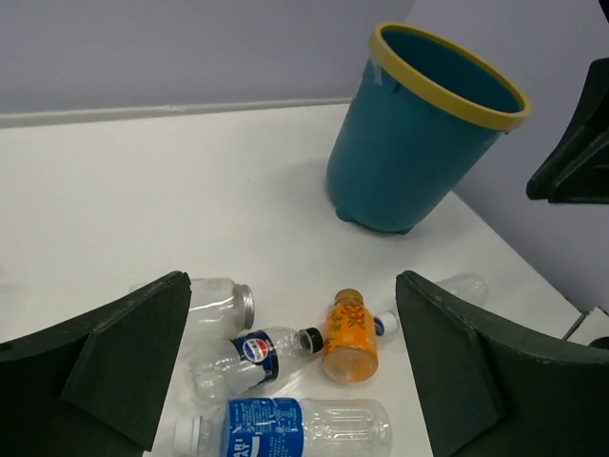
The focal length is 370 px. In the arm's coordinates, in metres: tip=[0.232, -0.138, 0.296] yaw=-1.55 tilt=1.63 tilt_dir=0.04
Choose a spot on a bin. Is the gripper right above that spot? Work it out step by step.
Bin: pixel (409, 152)
Where the gripper would land: (205, 437)
Error right in the picture ≈ 0.201 m
Error up in the picture ≈ 0.340 m
Picture right, in the arm's axes = (cos(yaw), sin(yaw)) = (cos(-1.55), sin(-1.55)) = (0.021, -1.000)
Picture up, in the arm's axes = (-sin(yaw), cos(yaw)) = (1.000, 0.021)
Move = error right * picture right + error up * picture up = 0.201 * (0.021, -1.000) + 0.340 * (1.000, 0.021) = (0.344, -0.194) m
Target = tip + move = (0.232, -0.138) + (0.344, -0.194) = (0.576, -0.332) m
Distance to move = sqrt(0.344^2 + (-0.194)^2) = 0.395 m
Lined up (within 0.02 m)? 0.395 >= 0.02, so no
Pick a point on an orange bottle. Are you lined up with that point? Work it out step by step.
Orange bottle: pixel (348, 335)
Where the gripper would land: (205, 437)
Error right in the picture ≈ 0.137 m
Error up in the picture ≈ 0.110 m
Picture right, in the arm's axes = (cos(yaw), sin(yaw)) = (cos(-1.55), sin(-1.55)) = (0.021, -1.000)
Picture up, in the arm's axes = (-sin(yaw), cos(yaw)) = (1.000, 0.021)
Move = error right * picture right + error up * picture up = 0.137 * (0.021, -1.000) + 0.110 * (1.000, 0.021) = (0.113, -0.135) m
Target = tip + move = (0.232, -0.138) + (0.113, -0.135) = (0.345, -0.273) m
Distance to move = sqrt(0.113^2 + (-0.135)^2) = 0.176 m
Lined up (within 0.02 m)? 0.176 >= 0.02, so no
